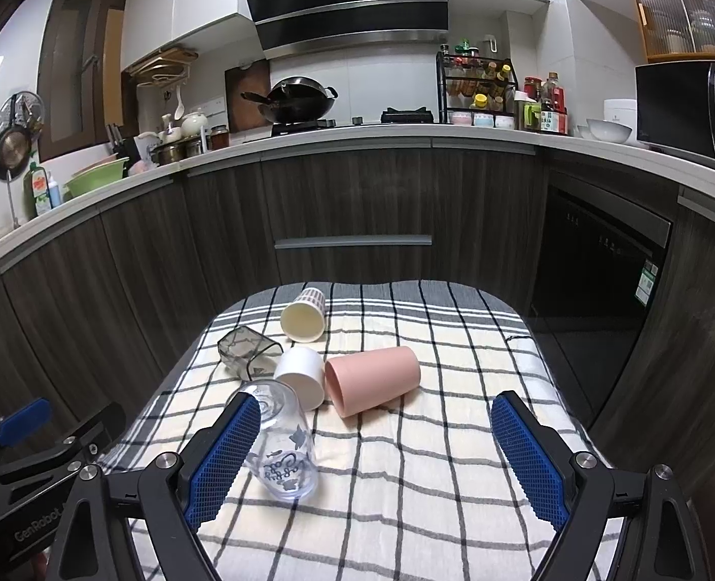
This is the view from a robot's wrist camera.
cream striped cup pixel: (305,314)
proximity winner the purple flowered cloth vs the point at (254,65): not in the image
white cup position in the image: (301,374)
small table (x, y): (517,326)
pixel of the pink cup: (373,378)
